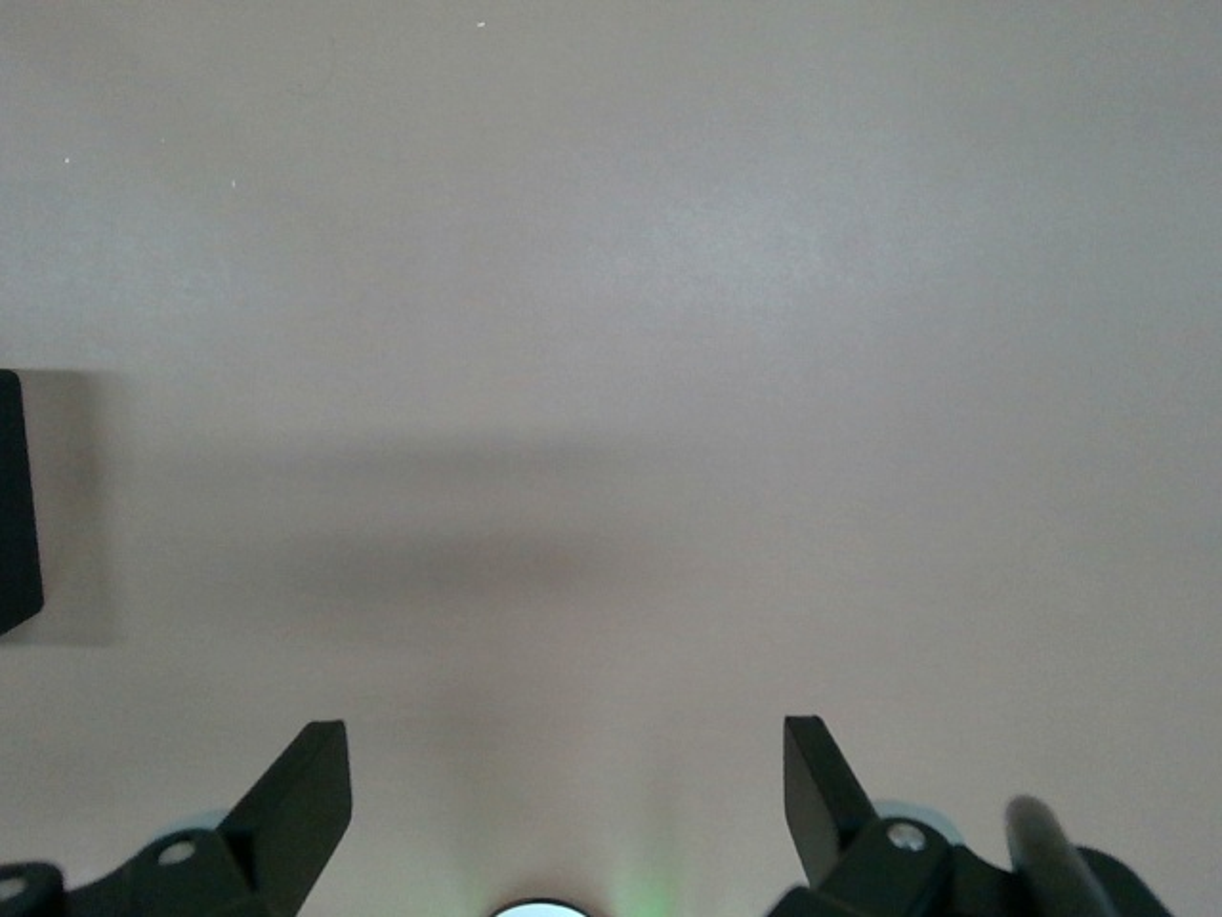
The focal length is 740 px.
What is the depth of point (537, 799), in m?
0.699
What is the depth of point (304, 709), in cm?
69.1
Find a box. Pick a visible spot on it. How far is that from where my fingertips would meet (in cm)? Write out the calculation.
Where the fingertips would meet: at (567, 730), depth: about 16.4 cm
Box: at (14, 505), depth: about 63.7 cm
Forward = object depth - fingertip depth = 63.7 - 16.4 = 47.3 cm
Right of the fingertips: about -51.3 cm
Down from the fingertips: about -2.2 cm
Total distance = sqrt(forward^2 + right^2 + down^2) = sqrt(47.3^2 + (-51.3)^2 + (-2.2)^2) = 69.8 cm
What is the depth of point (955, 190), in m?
0.592
